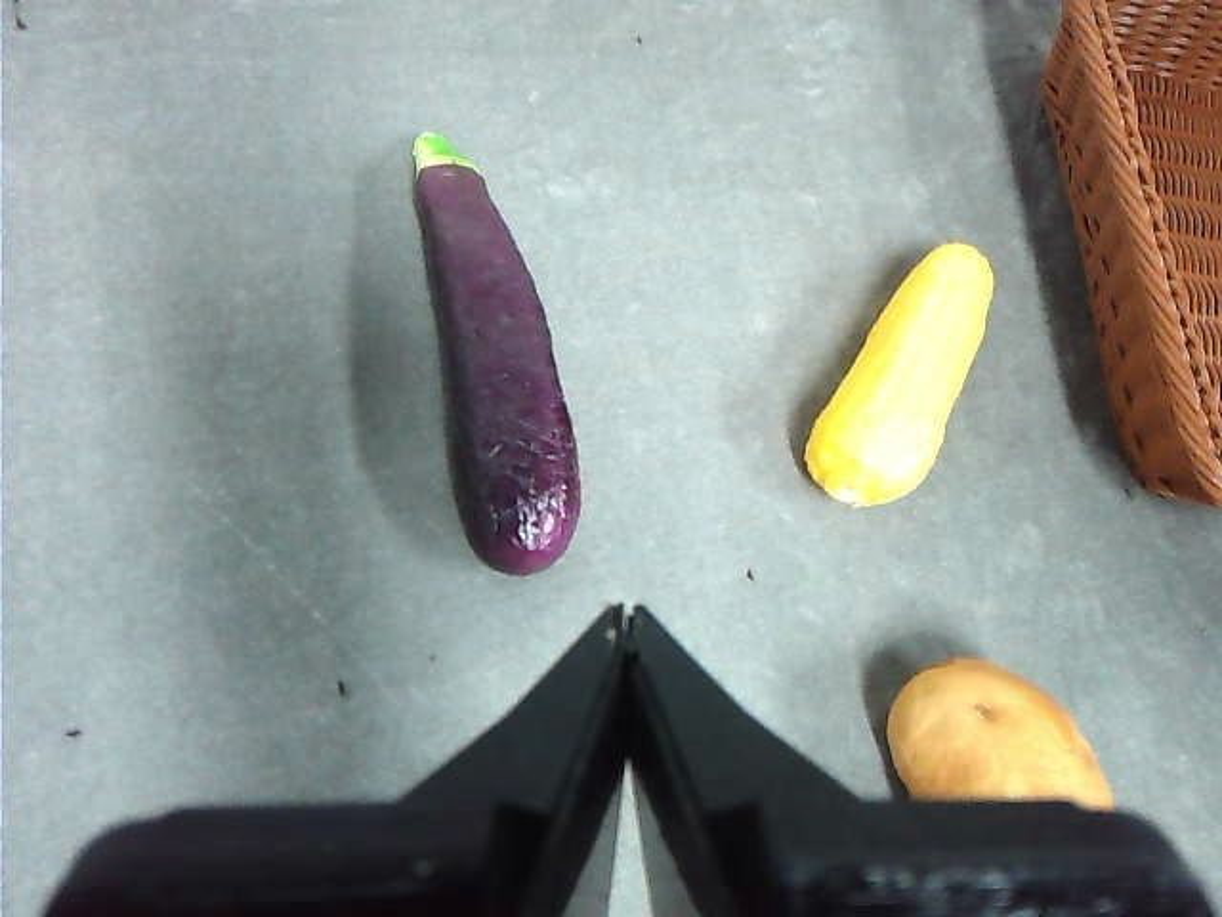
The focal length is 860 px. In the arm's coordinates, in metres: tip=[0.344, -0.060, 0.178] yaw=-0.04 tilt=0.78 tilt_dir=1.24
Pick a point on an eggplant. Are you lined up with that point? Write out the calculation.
Eggplant: pixel (499, 365)
Going straight down, the gripper lands at: (489, 729)
Error right in the picture ≈ -0.007 m
Error up in the picture ≈ 0.111 m
Picture right, in the arm's axes = (cos(yaw), sin(yaw)) = (cos(-0.04), sin(-0.04)) = (0.999, -0.040)
Picture up, in the arm's axes = (-sin(yaw), cos(yaw)) = (0.040, 0.999)
Move = error right * picture right + error up * picture up = -0.007 * (0.999, -0.040) + 0.111 * (0.040, 0.999) = (-0.003, 0.111) m
New position = tip + move = (0.344, -0.060) + (-0.003, 0.111) = (0.341, 0.051) m
Distance to move = sqrt((-0.003)^2 + 0.111^2) = 0.111 m
Lined up (within 0.02 m)? 0.111 >= 0.02, so no
